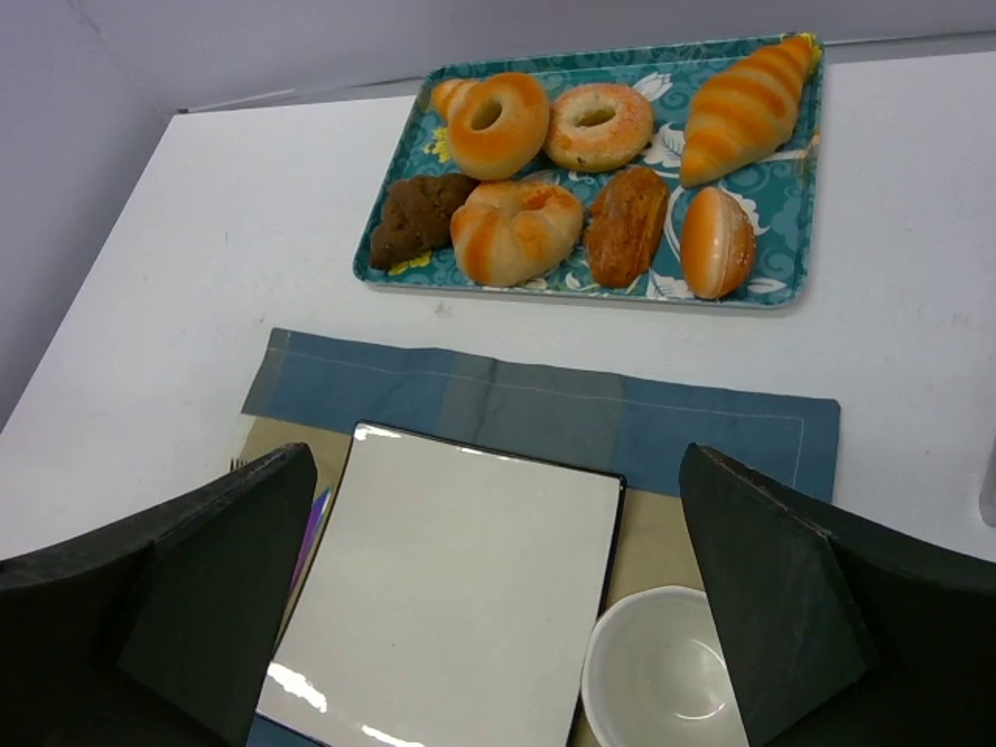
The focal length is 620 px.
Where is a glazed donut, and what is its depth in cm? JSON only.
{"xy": [599, 120], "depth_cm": 52.3}
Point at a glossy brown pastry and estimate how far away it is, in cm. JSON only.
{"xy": [624, 232], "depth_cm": 46.3}
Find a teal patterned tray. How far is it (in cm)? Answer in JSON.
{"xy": [775, 187], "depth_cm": 46.6}
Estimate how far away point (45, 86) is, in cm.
69.6
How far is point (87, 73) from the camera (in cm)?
73.6
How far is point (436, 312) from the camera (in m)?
0.528
